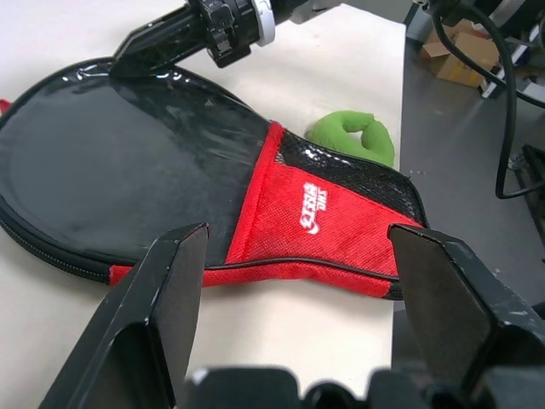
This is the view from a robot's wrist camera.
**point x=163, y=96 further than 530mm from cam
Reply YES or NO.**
NO

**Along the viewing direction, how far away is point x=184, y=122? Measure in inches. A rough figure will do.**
about 9in

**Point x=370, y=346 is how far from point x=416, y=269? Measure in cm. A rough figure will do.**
about 11cm

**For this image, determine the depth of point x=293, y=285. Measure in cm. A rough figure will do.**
about 19cm

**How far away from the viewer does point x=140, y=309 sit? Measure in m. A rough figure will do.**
about 0.06m

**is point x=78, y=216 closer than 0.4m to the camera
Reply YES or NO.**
YES

